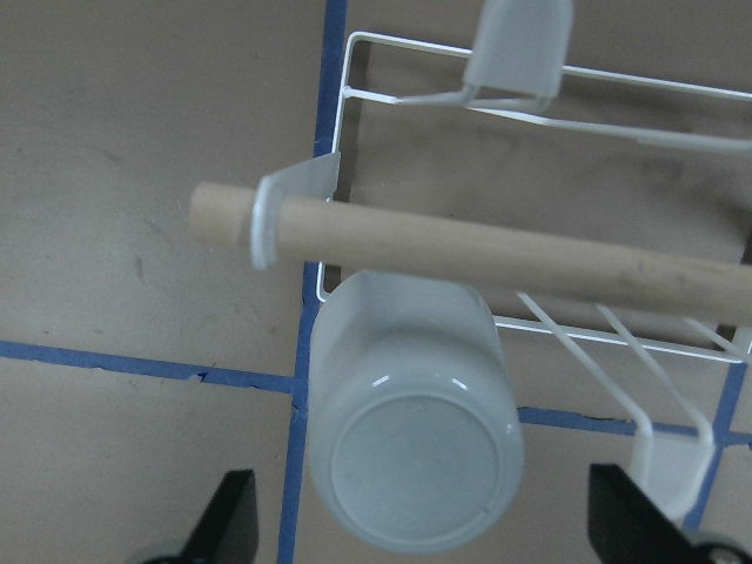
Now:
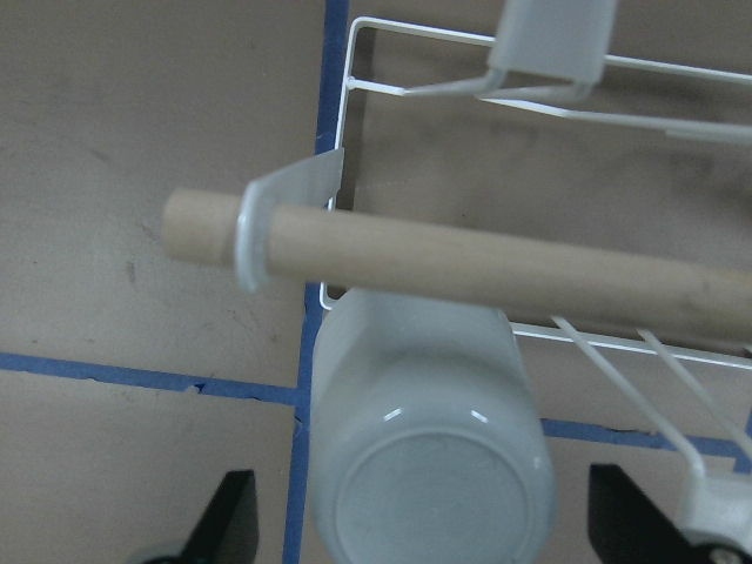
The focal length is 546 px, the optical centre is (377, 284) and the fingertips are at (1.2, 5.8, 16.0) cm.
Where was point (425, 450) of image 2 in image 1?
[410, 411]
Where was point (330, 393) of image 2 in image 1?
[326, 366]
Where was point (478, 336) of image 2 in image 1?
[459, 317]
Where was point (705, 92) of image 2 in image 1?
[675, 103]
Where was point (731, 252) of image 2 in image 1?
[700, 250]
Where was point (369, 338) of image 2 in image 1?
[362, 320]
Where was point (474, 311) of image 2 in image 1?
[453, 294]
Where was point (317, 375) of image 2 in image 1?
[315, 355]
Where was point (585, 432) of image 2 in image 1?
[565, 420]
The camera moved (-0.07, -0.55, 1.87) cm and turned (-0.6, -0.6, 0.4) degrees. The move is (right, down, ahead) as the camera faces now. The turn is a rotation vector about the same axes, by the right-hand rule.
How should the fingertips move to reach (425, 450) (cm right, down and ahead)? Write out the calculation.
Same point in image 1: (410, 411)
Lens distortion: small
Corrected for the turn = (410, 411) rotated by (0.6, 0.6, -0.4) degrees = (417, 405)
Disparity in y = 405 − 450 = -45 px
Pixels from centre = 405 − 284 = 121 px
Depth = (focal length × move down − pixels from centre × move ahead) / disparity = (546 × (-0.55) − 121 × 1.87) / (-45) = (-300.3 − 226.27) / (-45) = -526.57 / (-45) = 11.7 cm
Right of the camera = (x − centre x) × depth / focal length = (425 − 377) × 11.7 / 546 = 1.0 cm
Down from the camera = (y − centre y) × depth / focal length = (450 − 284) × 11.7 / 546 = 3.6 cm
Offset = (right, down, depth) − fingertips = (1.0, 3.6, 11.7) − (1.2, 5.8, 16.0) = (-0.2, -2.2, -4.3) cm
Is that point where the fingertips would close? no
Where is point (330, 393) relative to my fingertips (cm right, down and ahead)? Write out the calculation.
Same point in image 1: (326, 366)
Lens distortion: small
Corrected for the turn = (326, 366) rotated by (0.6, 0.6, -0.4) degrees = (332, 360)
Disparity in y = 360 − 393 = -33 px
Pixels from centre = 360 − 284 = 76 px
Depth = (focal length × move down − pixels from centre × move ahead) / disparity = (546 × (-0.55) − 76 × 1.87) / (-33) = (-300.3 − 142.12) / (-33) = -442.42 / (-33) = 13.4 cm
Right of the camera = (x − centre x) × depth / focal length = (330 − 377) × 13.4 / 546 = -1.2 cm
Down from the camera = (y − centre y) × depth / focal length = (393 − 284) × 13.4 / 546 = 2.7 cm
Offset = (right, down, depth) − fingertips = (-1.2, 2.7, 13.4) − (1.2, 5.8, 16.0) = (-2.4, -3.1, -2.6) cm
Is that point where the fingertips would close? no
